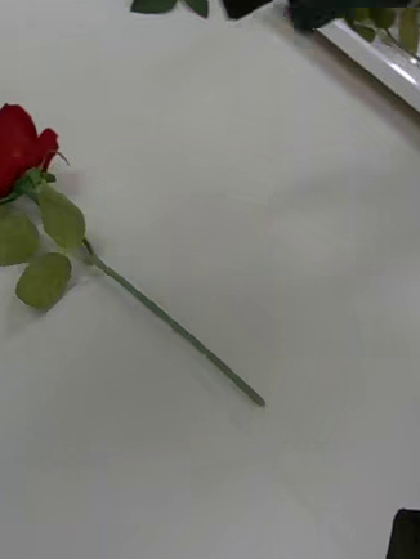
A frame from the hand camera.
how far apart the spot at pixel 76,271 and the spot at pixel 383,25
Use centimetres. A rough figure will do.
56 centimetres

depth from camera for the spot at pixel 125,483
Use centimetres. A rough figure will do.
32 centimetres

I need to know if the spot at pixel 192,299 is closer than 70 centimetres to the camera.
Yep

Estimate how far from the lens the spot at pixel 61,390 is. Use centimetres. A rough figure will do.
34 centimetres

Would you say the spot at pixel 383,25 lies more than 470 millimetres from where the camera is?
Yep

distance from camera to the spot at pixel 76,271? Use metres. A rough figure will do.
0.39 metres

